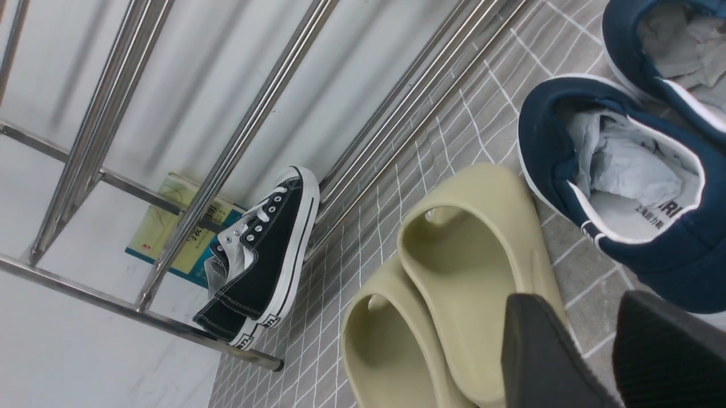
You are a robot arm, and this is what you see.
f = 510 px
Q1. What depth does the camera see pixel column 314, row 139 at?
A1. 91.8 centimetres

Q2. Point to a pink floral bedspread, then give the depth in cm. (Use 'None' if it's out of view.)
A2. None

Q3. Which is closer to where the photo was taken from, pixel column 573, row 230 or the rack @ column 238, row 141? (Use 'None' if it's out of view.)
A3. pixel column 573, row 230

